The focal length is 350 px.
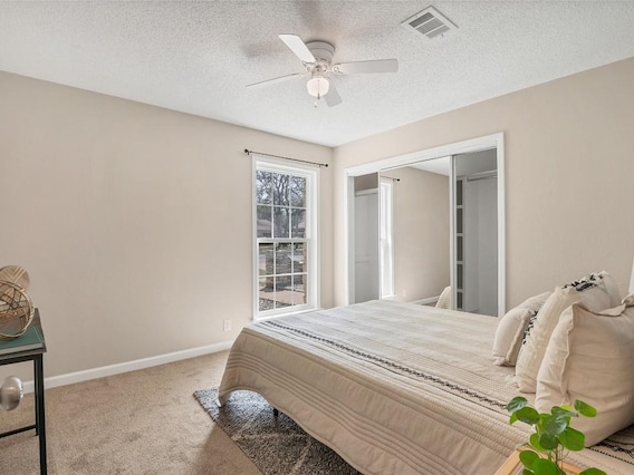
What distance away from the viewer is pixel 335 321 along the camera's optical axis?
2.63m

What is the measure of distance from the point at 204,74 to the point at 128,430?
8.51 feet

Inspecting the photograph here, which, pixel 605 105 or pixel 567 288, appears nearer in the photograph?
pixel 567 288

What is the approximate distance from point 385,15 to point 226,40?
1.02m

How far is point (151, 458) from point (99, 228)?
203 cm

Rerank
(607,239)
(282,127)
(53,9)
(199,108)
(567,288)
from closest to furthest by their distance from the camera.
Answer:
(567,288)
(53,9)
(607,239)
(199,108)
(282,127)

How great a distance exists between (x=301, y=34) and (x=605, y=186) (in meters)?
2.50

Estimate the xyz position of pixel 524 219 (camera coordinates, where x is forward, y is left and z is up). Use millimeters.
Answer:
(3167, -1826, 163)

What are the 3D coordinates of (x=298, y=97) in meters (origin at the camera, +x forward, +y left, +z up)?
(3.26, 0.17, 1.29)

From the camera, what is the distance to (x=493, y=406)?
1364 millimetres

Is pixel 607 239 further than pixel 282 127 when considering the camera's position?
No

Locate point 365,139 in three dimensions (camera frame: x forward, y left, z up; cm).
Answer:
(457, -62, 126)

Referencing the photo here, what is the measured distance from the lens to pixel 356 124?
13.3 ft

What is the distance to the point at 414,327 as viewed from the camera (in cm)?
248

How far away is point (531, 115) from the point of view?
310cm

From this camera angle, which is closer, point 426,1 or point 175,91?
point 426,1

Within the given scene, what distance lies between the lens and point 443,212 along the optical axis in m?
3.83

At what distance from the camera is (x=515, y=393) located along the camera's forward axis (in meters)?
1.45

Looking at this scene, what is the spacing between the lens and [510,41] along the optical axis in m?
2.39

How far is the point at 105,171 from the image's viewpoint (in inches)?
124

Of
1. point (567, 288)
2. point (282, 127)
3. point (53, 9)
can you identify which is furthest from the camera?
point (282, 127)

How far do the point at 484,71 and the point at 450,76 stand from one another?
10.0 inches

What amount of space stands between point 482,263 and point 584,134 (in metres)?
1.35
